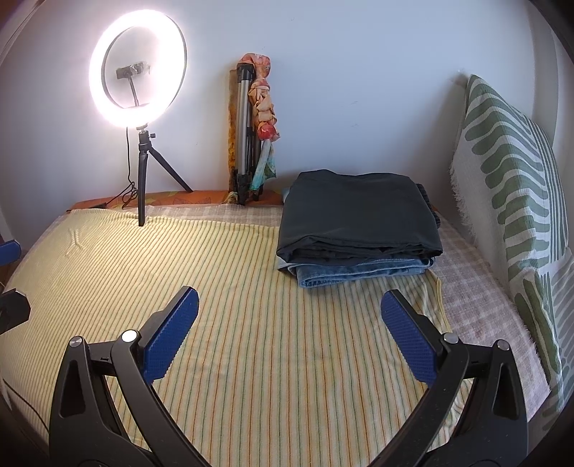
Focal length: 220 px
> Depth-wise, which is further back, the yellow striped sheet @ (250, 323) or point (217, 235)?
point (217, 235)
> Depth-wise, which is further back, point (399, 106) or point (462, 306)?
point (399, 106)
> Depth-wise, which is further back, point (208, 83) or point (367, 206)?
point (208, 83)
